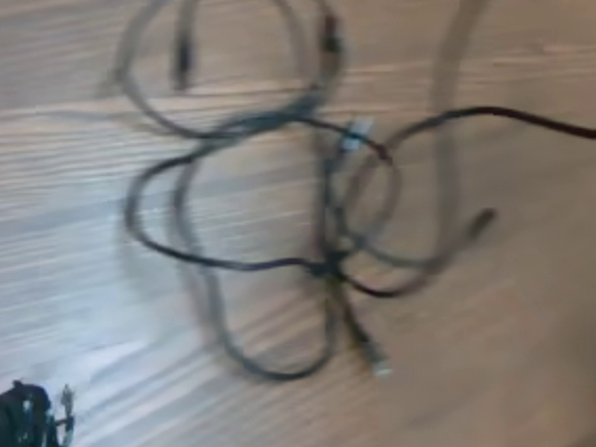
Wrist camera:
For this image, determine the depth of the point at x=189, y=393. About 44.7 cm.
Find the real distance, not the image one, between the point at x=189, y=393 and the point at x=511, y=229. My estimate is 29.6 cm.
how far away is the point at x=511, y=229 from the camera in this shot That's 57.2 cm.
